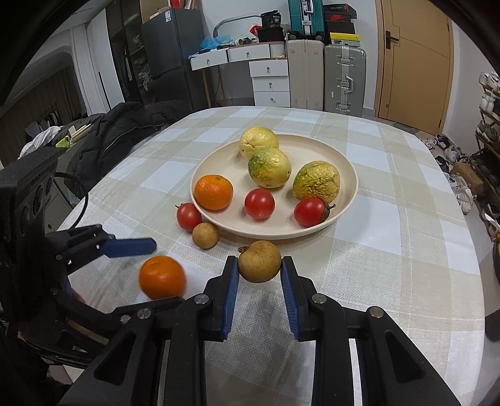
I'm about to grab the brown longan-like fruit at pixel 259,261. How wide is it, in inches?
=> 1.0 inches
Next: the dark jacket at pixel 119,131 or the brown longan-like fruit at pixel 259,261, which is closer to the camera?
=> The brown longan-like fruit
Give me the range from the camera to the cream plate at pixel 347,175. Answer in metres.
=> 0.211 metres
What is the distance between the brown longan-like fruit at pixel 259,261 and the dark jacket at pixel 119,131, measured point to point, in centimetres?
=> 80.0 centimetres
